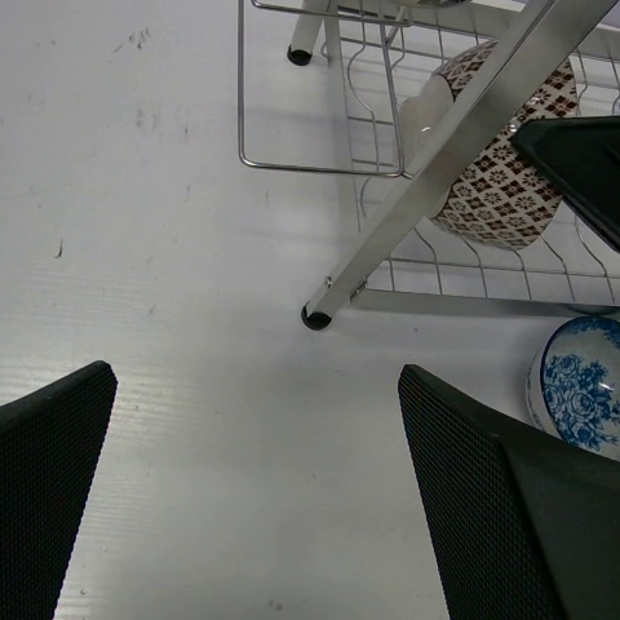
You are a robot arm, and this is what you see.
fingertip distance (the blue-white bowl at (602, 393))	37.1 centimetres
